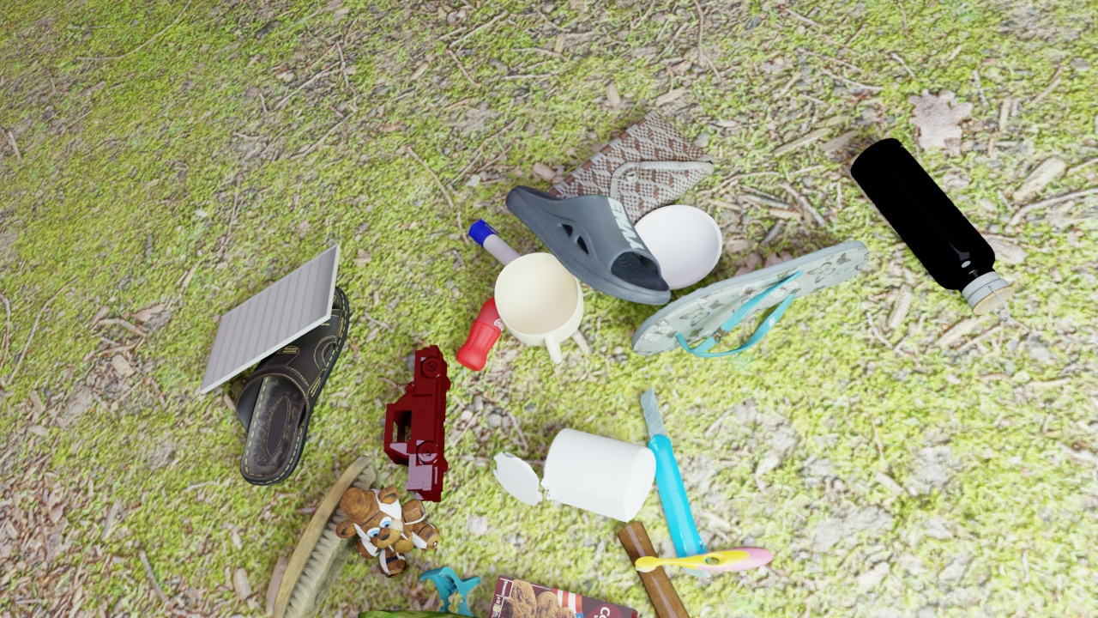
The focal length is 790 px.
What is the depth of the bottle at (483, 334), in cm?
95.1
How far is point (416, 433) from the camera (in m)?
0.867
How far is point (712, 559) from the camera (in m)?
0.754
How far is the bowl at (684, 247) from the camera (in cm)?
91.7
